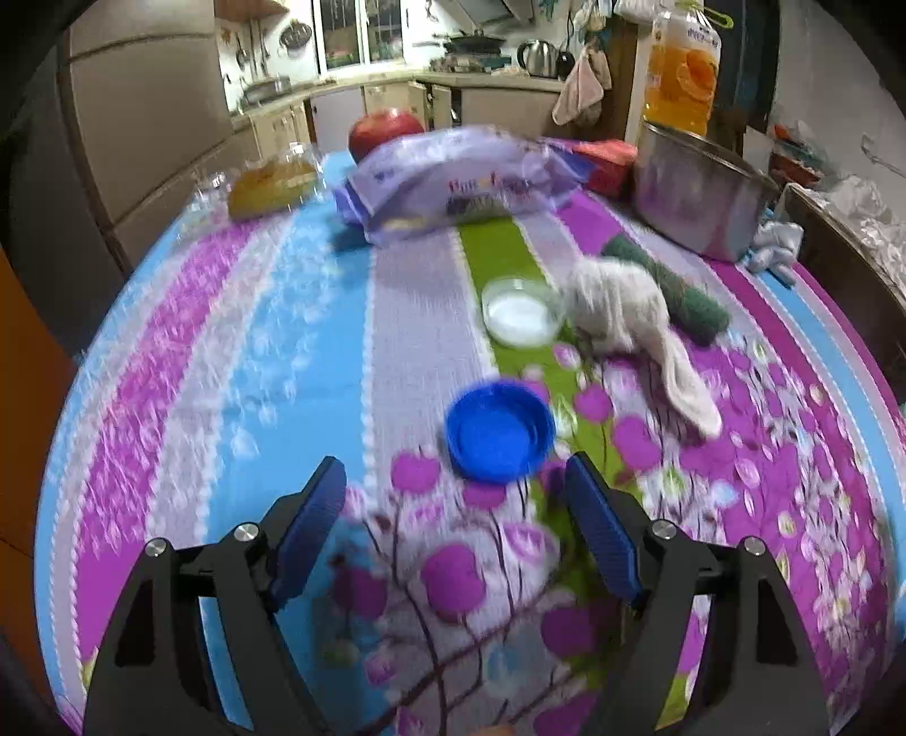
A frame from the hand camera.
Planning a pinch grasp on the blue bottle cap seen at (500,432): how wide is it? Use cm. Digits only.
4
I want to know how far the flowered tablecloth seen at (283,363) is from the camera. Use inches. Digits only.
6
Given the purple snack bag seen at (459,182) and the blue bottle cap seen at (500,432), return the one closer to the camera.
blue bottle cap
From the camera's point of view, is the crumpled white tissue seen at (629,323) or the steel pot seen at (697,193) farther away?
steel pot
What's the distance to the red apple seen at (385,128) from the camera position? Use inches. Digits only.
11
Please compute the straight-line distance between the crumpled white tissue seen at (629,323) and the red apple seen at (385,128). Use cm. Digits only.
29
